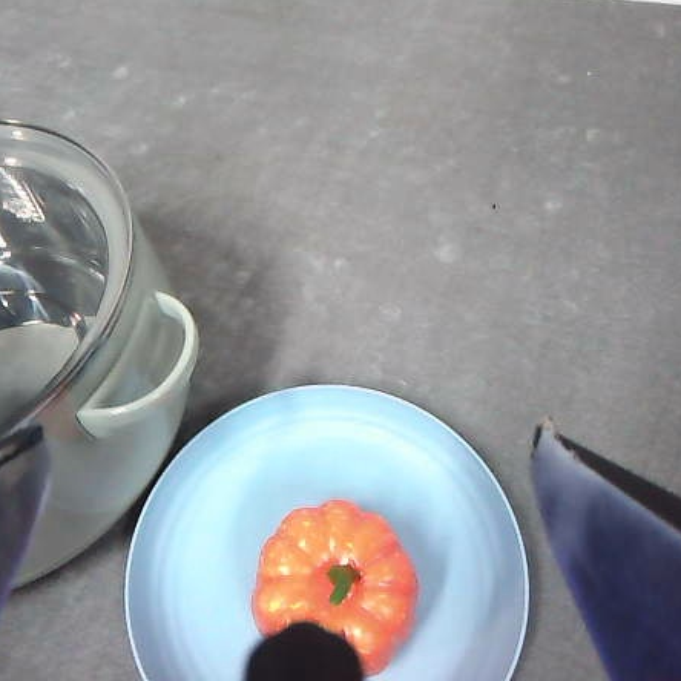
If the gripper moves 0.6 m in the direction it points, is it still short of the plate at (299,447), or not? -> No
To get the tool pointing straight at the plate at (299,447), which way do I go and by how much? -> 0.00 m right / 0.15 m down
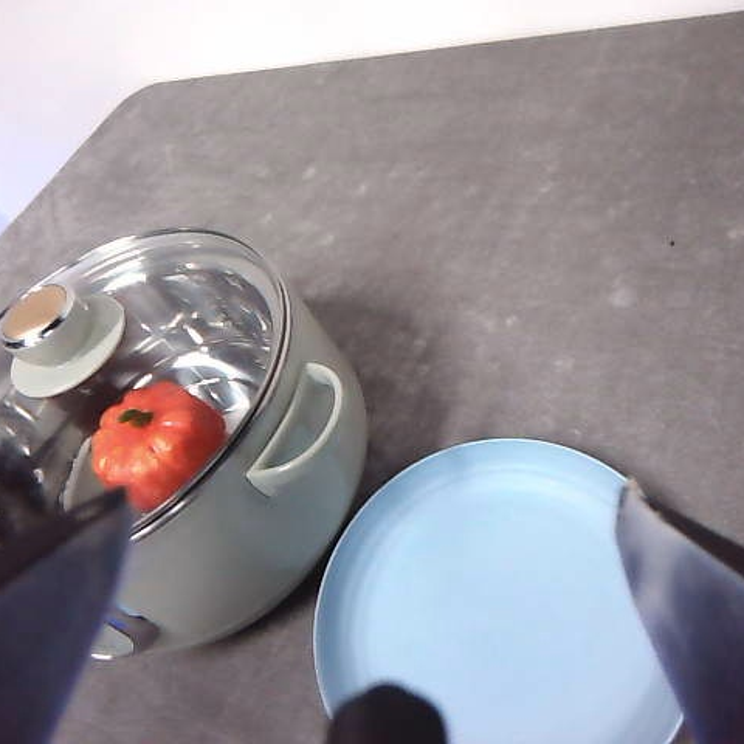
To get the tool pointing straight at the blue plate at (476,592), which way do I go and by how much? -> 0.06 m right / 0.19 m down
